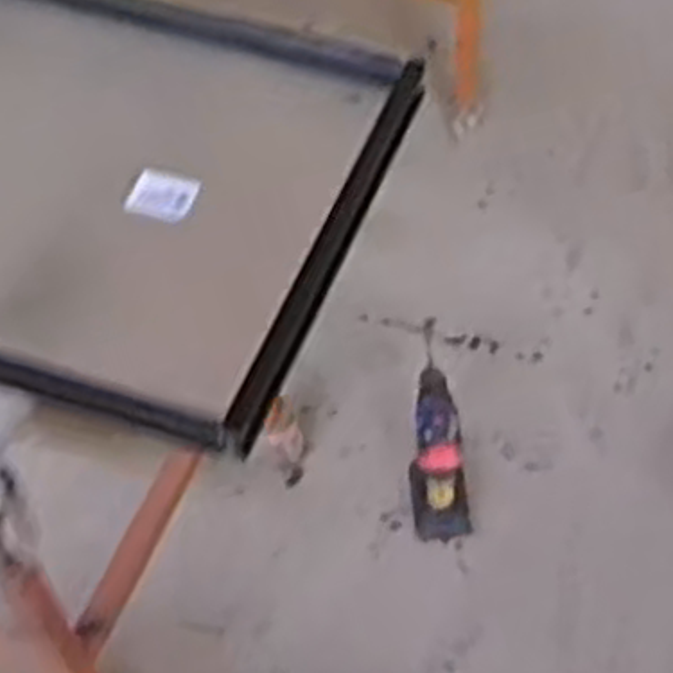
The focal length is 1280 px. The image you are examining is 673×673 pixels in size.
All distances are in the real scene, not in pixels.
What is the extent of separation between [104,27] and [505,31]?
129.1 centimetres

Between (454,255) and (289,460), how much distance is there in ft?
1.63

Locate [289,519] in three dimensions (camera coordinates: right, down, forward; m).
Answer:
(-0.066, 0.260, 1.815)

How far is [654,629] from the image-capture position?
1.69m

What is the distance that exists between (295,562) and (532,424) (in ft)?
1.35

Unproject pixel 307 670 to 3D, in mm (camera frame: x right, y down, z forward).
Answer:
(-37, 441, 1682)

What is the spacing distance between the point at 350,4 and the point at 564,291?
2.705ft

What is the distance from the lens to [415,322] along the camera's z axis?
2035 millimetres

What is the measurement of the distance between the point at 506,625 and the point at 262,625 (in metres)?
0.33

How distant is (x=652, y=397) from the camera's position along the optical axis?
1901 mm

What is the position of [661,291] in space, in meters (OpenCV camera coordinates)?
(0.544, -0.075, 2.120)

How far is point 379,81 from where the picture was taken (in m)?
1.08

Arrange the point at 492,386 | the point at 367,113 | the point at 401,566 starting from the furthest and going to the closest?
the point at 492,386 → the point at 401,566 → the point at 367,113

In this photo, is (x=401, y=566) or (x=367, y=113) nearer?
(x=367, y=113)

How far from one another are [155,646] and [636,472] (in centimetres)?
72.3

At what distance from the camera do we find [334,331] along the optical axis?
6.639 feet

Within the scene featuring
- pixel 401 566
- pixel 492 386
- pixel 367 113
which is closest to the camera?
pixel 367 113

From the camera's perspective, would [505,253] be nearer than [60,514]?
No

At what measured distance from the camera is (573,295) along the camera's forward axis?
2.05 meters

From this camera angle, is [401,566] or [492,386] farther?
[492,386]

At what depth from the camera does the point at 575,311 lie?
2.02 metres

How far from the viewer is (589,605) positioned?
5.640 ft

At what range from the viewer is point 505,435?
6.195ft
